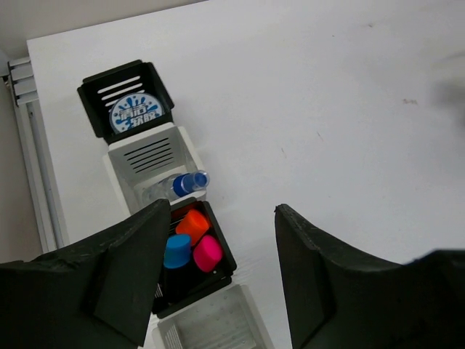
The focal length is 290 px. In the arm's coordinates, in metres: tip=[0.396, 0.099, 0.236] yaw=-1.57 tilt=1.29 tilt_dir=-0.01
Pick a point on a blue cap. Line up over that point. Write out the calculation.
Blue cap: pixel (176, 252)
Where the gripper would land: (218, 247)
Error right in the image ≈ -0.038 m
Error up in the image ≈ -0.005 m
Image right, in the arm's axes = (cos(yaw), sin(yaw)) = (cos(-1.57), sin(-1.57)) = (0.001, -1.000)
Image up, in the arm's axes = (-sin(yaw), cos(yaw)) = (1.000, 0.001)
Move = error right × image right + error up × image up = -0.038 × (0.001, -1.000) + (-0.005) × (1.000, 0.001) = (-0.005, 0.038) m
Target = tip + move = (0.396, 0.099) + (-0.005, 0.038) = (0.391, 0.137) m
Distance to move = √((-0.005)² + 0.038²) = 0.038 m
Already lined up (within 0.02 m)? 0.038 ≥ 0.02, so no
